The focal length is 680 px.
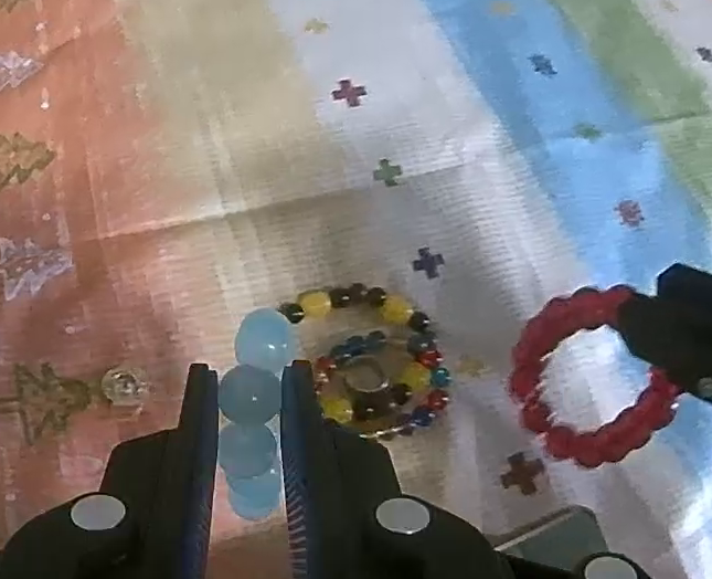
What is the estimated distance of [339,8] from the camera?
41.2 centimetres

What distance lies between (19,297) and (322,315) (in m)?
0.14

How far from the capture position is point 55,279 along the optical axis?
0.942ft

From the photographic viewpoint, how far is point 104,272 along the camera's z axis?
29.6cm

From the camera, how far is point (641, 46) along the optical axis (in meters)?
0.46

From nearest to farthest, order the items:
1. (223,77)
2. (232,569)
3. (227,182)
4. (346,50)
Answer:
(232,569)
(227,182)
(223,77)
(346,50)

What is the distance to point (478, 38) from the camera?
1.392 feet

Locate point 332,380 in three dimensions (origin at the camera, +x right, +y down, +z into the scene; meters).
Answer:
(-0.010, 0.040, 0.296)

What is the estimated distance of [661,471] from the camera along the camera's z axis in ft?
0.98

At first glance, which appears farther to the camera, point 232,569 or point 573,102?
point 573,102

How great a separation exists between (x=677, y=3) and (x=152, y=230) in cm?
48.8

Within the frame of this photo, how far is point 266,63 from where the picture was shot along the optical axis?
1.235 ft

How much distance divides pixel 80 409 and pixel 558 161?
0.952ft

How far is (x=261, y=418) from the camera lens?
126 mm

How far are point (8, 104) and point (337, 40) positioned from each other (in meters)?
0.20

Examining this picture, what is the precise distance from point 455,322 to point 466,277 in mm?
25

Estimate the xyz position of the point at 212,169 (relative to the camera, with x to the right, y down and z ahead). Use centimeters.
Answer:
(-7.3, -6.1, 33.6)

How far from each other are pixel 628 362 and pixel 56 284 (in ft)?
0.93

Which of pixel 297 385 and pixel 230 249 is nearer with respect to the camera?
pixel 297 385

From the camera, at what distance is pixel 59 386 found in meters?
0.26

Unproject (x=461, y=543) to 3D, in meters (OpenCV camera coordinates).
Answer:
(0.013, 0.031, 0.078)

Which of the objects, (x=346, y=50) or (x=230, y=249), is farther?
(x=346, y=50)

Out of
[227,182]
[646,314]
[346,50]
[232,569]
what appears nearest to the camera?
[646,314]
